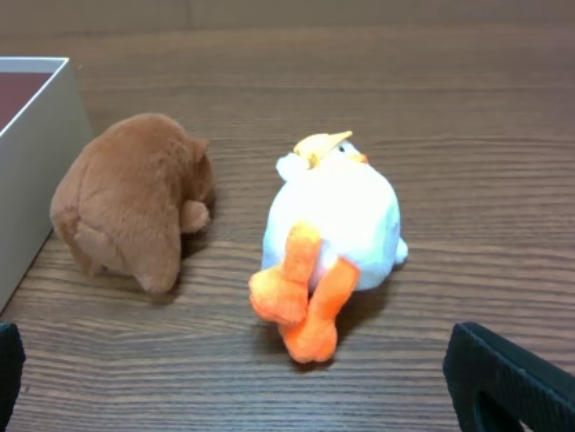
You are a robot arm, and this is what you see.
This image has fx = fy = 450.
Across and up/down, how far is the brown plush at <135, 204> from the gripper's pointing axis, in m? 0.053 m to the left, then 0.043 m down
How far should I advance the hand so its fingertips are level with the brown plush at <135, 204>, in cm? roughly 15.3 cm
